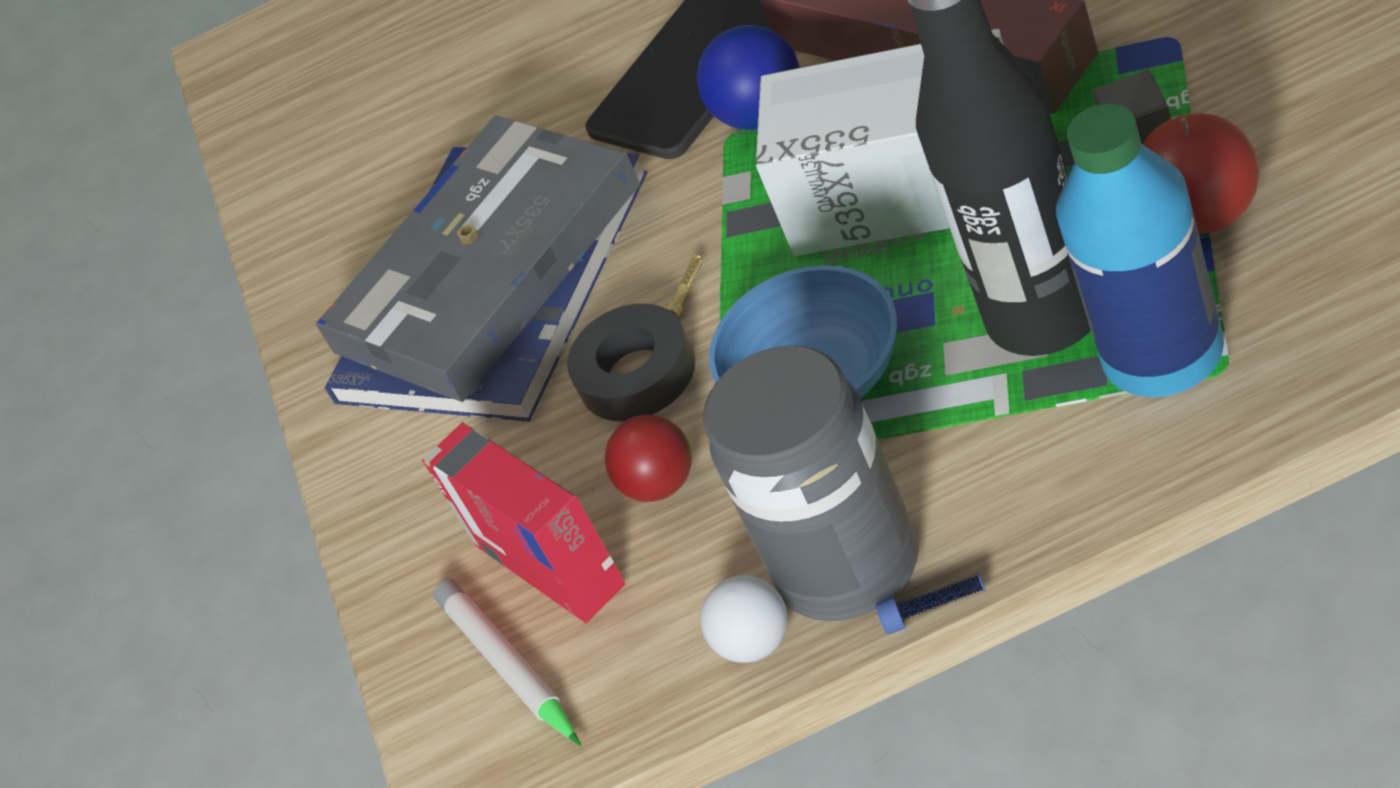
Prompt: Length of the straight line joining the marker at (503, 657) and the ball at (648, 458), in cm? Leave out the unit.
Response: 12

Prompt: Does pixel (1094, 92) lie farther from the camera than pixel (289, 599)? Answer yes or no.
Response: No

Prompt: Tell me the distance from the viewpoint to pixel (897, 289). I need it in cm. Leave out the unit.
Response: 130

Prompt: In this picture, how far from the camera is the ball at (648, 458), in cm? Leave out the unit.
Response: 123

